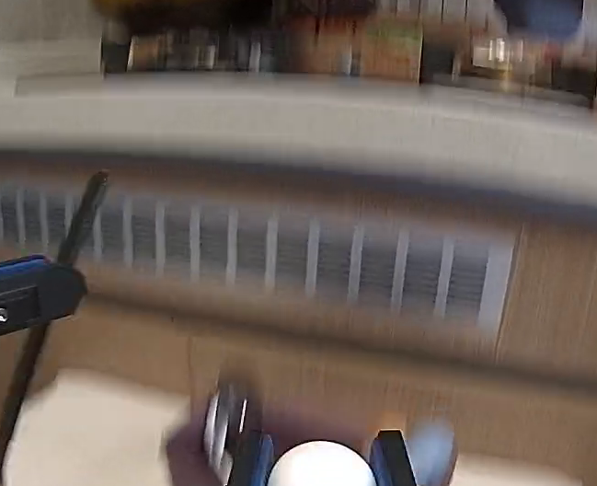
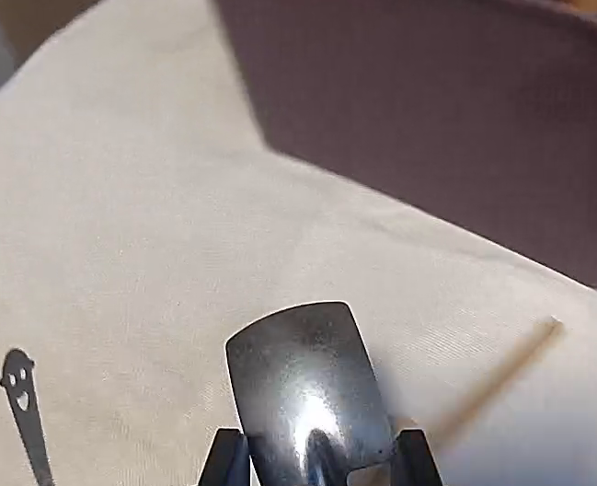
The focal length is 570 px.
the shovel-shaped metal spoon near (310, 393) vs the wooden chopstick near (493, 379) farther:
wooden chopstick
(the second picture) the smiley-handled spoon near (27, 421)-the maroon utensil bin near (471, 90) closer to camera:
maroon utensil bin
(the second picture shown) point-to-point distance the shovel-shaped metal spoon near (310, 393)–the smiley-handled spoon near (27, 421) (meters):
0.125
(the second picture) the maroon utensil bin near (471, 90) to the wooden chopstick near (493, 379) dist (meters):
0.089
